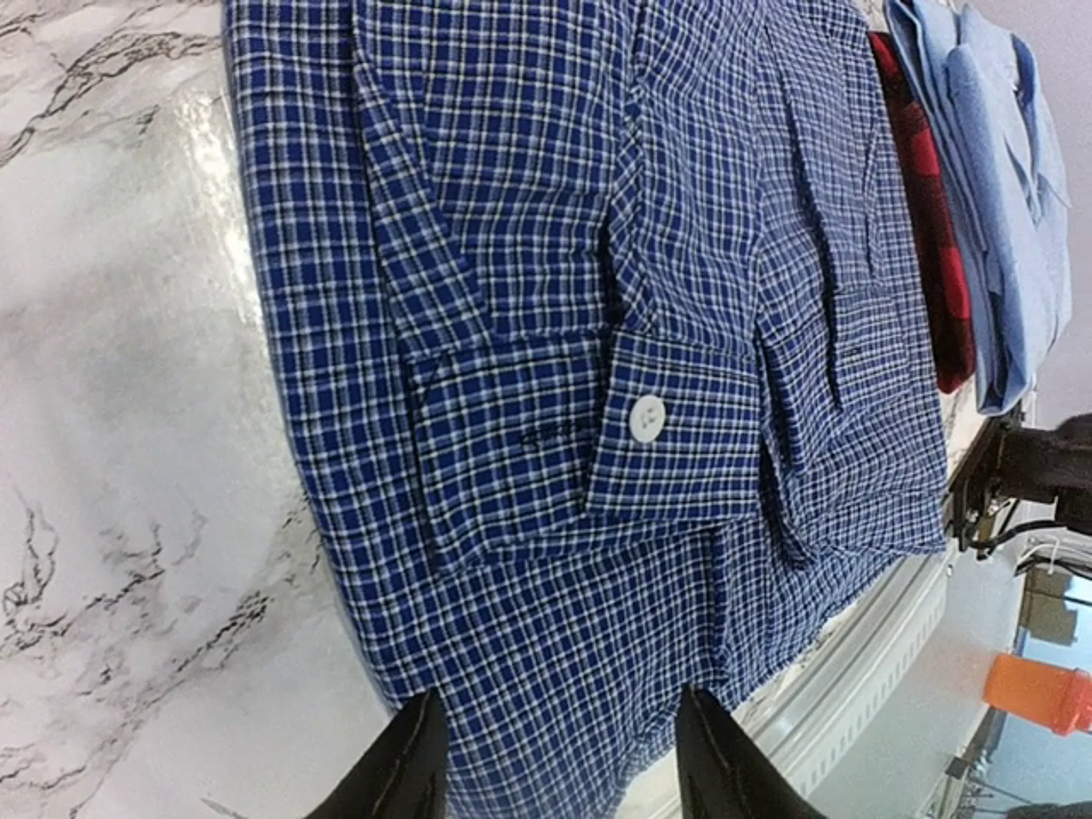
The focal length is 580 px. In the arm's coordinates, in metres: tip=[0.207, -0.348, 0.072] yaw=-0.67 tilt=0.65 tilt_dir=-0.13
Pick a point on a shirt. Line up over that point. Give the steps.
Shirt: pixel (592, 307)
Spot straight below the gripper: (445, 613)
Error right in the picture ≈ 0.041 m
Error up in the picture ≈ 0.076 m
Picture right, in the arm's axes = (cos(yaw), sin(yaw)) = (cos(-0.67), sin(-0.67)) = (0.784, -0.621)
Picture up, in the arm's axes = (-sin(yaw), cos(yaw)) = (0.621, 0.784)
Move = error right · picture right + error up · picture up = 0.041 · (0.784, -0.621) + 0.076 · (0.621, 0.784) = (0.079, 0.034) m
New position = tip + move = (0.207, -0.348) + (0.079, 0.034) = (0.286, -0.314) m
Distance to move = √(0.079² + 0.034²) = 0.086 m
Already lined up (within 0.02 m)? 0.086 ≥ 0.02, so no
